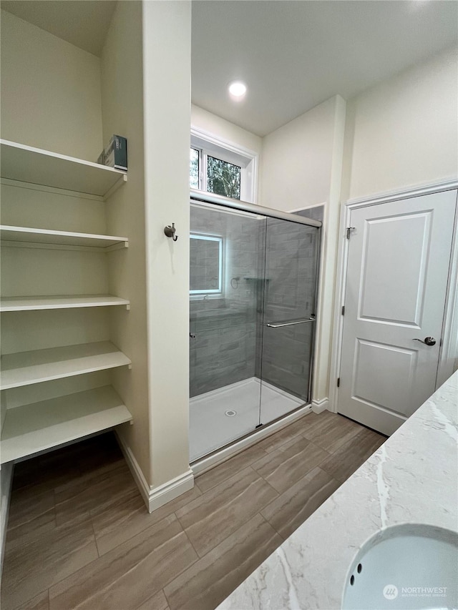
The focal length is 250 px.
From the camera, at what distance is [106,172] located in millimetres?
1388

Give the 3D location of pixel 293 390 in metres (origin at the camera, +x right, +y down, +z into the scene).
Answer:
(0.68, 0.91, 2.61)

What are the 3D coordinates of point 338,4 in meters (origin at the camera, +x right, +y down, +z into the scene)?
(0.62, -1.71, 1.40)

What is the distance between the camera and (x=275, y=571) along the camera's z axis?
48 cm

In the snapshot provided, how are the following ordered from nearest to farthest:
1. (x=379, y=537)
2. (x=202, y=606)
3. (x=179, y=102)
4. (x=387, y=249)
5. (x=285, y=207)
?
(x=379, y=537) → (x=202, y=606) → (x=179, y=102) → (x=387, y=249) → (x=285, y=207)

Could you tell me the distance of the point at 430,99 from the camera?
1.74 metres

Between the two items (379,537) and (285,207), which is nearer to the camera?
(379,537)

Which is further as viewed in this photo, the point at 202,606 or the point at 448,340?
the point at 448,340

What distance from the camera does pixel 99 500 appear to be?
4.83ft

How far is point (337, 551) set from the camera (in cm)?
51

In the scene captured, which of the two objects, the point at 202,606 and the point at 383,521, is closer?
the point at 383,521

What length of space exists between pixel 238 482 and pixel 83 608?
91 centimetres

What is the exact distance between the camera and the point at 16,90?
1464mm

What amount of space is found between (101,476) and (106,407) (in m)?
0.45

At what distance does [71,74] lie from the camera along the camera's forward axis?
5.32 feet

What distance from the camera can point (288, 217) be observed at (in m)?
2.09

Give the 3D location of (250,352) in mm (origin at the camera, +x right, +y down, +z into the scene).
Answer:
(255, 571, 2967)

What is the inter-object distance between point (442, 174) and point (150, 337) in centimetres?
224

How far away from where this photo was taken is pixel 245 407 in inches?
98.7

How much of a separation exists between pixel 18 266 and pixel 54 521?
1491mm

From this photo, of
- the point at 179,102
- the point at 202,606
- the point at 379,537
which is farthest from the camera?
the point at 179,102

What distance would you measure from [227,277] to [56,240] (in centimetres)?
155

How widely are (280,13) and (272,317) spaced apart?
7.23ft
